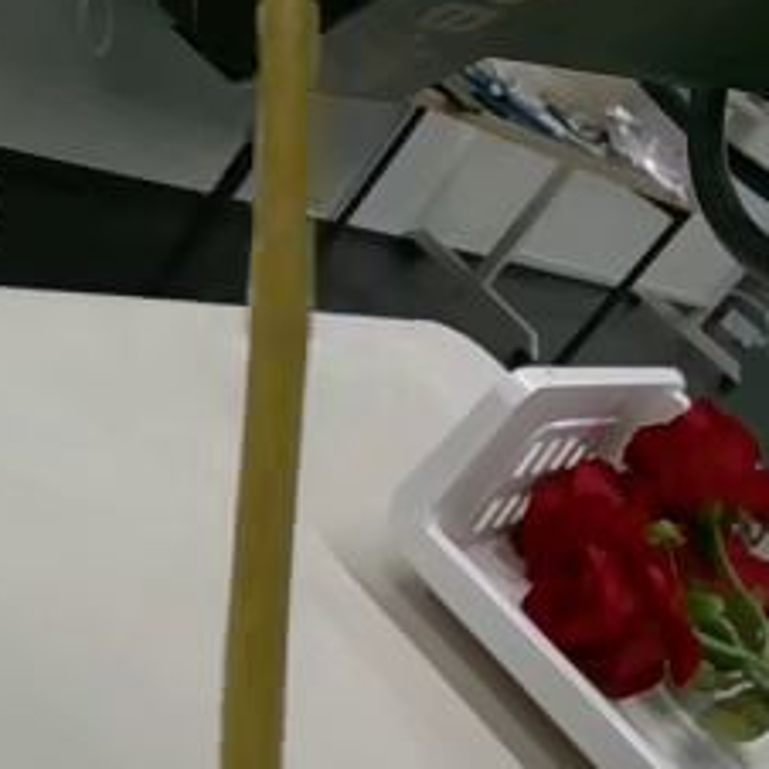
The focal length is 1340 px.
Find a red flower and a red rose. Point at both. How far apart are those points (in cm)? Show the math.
Red flower: at (702, 457), depth ≈ 73.3 cm
Red rose: at (617, 614), depth ≈ 63.5 cm
Difference in the image plane ≈ 10.3 cm
Depth difference = 73.3 − 63.5 = 9.8 cm
Distance = √(difference in the image plane² + depth difference²) = √(10.3² + 9.8²) = 14.2 cm
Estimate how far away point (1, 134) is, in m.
2.756
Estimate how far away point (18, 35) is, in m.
2.599
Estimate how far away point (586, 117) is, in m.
3.050
